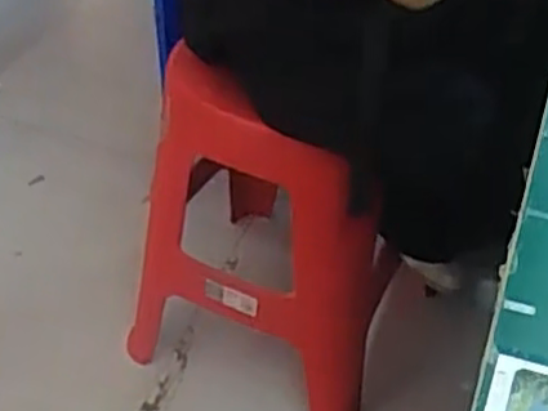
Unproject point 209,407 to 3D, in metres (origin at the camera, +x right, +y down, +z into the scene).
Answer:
(-0.091, 0.302, 1.348)

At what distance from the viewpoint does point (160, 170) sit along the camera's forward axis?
4.172ft

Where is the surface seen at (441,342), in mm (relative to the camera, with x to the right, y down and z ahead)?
(279, 228, 1451)

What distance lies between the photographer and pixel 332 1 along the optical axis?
1066 millimetres

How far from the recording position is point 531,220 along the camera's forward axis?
1.721ft

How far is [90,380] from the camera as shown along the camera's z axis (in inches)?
56.93

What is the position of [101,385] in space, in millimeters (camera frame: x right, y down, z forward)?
(-258, 280, 1425)

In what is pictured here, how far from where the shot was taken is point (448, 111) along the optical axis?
1179 mm

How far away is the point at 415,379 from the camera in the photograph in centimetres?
144.1

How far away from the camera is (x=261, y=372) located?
1.338m

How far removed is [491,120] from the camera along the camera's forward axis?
1091mm

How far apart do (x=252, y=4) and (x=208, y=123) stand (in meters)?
0.198

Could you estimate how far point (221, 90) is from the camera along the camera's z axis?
1.086 m
